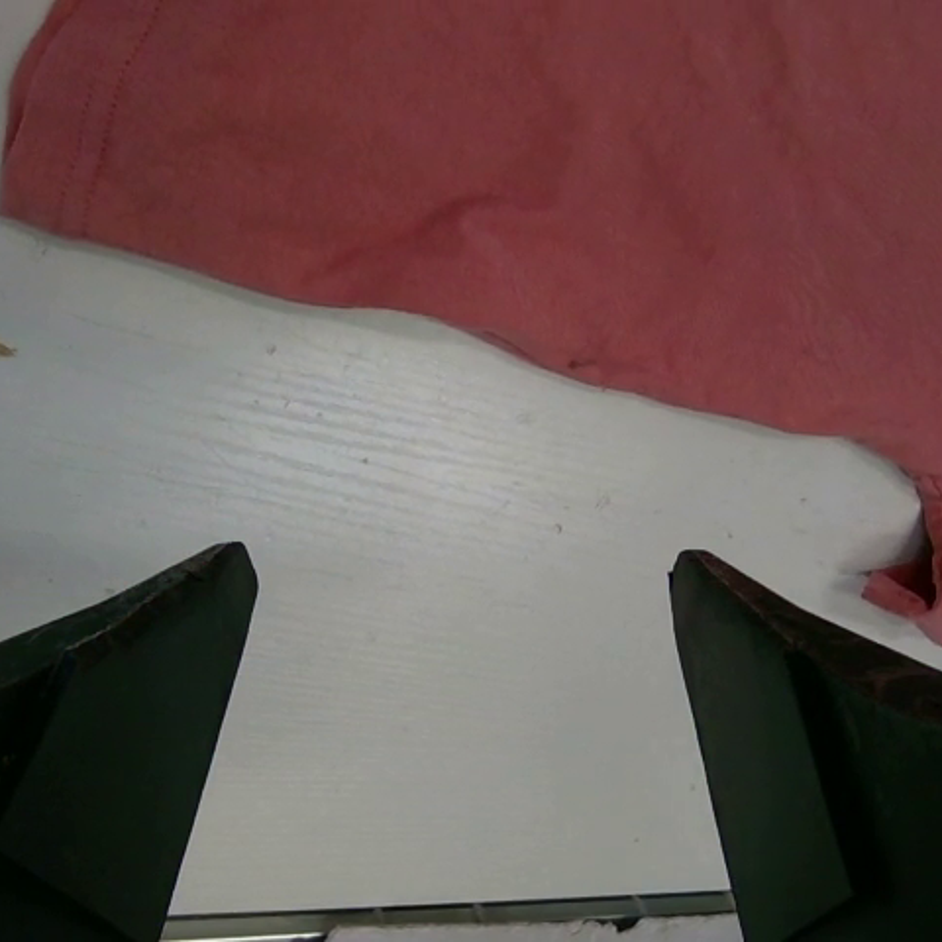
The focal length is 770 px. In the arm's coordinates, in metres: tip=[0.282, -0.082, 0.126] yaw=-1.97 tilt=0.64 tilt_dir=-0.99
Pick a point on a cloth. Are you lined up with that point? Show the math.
Cloth: pixel (838, 216)
Going straight down, the gripper lands at: (339, 416)
Offset right in the picture ≈ 0.183 m
Offset up in the picture ≈ 0.058 m
Picture right, in the arm's axes = (cos(yaw), sin(yaw)) = (cos(-1.97), sin(-1.97)) = (-0.389, -0.921)
Picture up, in the arm's axes = (-sin(yaw), cos(yaw)) = (0.921, -0.389)
Move = offset right × picture right + offset up × picture up = 0.183 × (-0.389, -0.921) + 0.058 × (0.921, -0.389) = (-0.018, -0.191) m
New position = tip + move = (0.282, -0.082) + (-0.018, -0.191) = (0.264, -0.273) m
Distance to move = √((-0.018)² + (-0.191)²) = 0.192 m
Lined up (within 0.02 m)? 0.192 ≥ 0.02, so no
